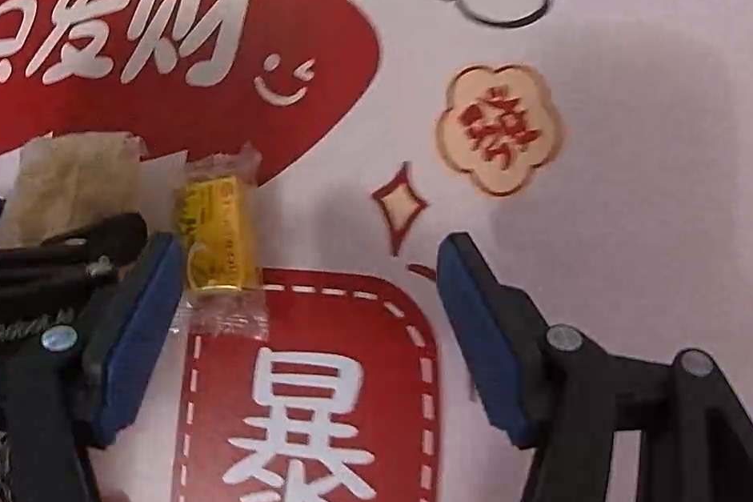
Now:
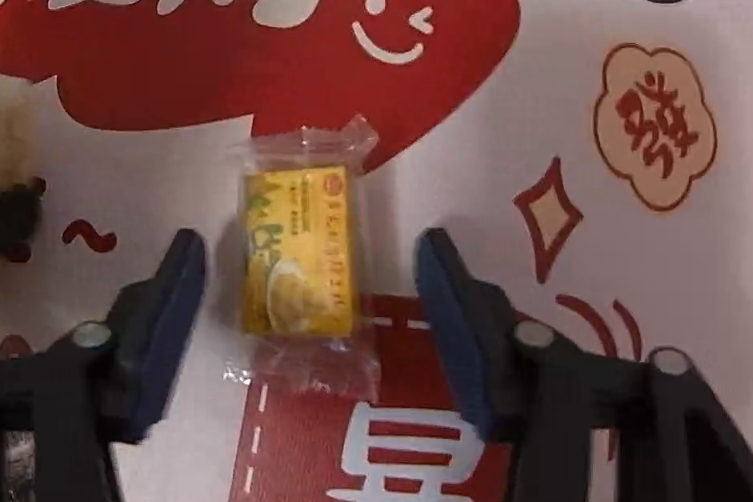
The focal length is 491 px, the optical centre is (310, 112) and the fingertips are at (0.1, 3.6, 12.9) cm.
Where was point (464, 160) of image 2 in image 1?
[333, 169]
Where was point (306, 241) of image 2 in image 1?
[210, 228]
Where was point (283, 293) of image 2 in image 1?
[197, 263]
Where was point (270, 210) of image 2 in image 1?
[188, 209]
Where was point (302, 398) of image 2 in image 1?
[220, 345]
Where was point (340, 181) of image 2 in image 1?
[232, 186]
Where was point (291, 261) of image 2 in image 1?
[202, 242]
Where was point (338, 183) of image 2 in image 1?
[230, 188]
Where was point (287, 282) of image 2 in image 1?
[199, 256]
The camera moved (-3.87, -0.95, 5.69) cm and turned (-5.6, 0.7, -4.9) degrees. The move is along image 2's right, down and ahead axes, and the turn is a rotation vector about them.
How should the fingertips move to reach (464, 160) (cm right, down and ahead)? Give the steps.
Same point in image 1: (333, 169)
Lens distortion: small
With the camera's turn undone = (333, 169) rotated by (5.6, -0.7, 4.9) degrees = (324, 122)
Parallax in x = 324 - 464 = -140 px
Pixels from centre = 324 - 310 = 14 px
Depth = (focal length × move right - pixels from centre × move ahead) / parallax = (491 × (-3.87) - 14 × 5.69) / (-140) = (-1900.17 - 79.66) / (-140) = -1979.83 / (-140) = 14.1 cm
Right of the camera ≈ 4.6 cm
Down from the camera ≈ 1.4 cm
From the fingertips = (right, down, depth) - fingertips = (4.6, 1.4, 14.1) - (0.1, 3.6, 12.9) = (4.5, -2.2, 1.2) cm
Would closing now pinch that exact spot? no
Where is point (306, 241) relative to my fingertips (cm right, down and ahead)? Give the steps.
Same point in image 1: (210, 228)
Lens distortion: small
With the camera's turn undone = (210, 228) rotated by (5.6, -0.7, 4.9) degrees = (198, 170)
Parallax in x = 198 - 306 = -108 px
Pixels from centre = 198 - 310 = -112 px
Depth = (focal length × move right - pixels from centre × move ahead) / parallax = (491 × (-3.87) - (-112) × 5.69) / (-108) = (-1900.17 - (-637.28)) / (-108) = -1262.89 / (-108) = 11.7 cm
Right of the camera = (x - centre x) × depth / focal length = (306 - 310) × 11.7 / 491 = -0.1 cm
Down from the camera = (y - centre y) × depth / focal length = (241 - 112) × 11.7 / 491 = 3.1 cm
From the fingertips = (right, down, depth) - fingertips = (-0.1, 3.1, 11.7) - (0.1, 3.6, 12.9) = (-0.2, -0.5, -1.2) cm
Would closing now pinch that exact spot? yes
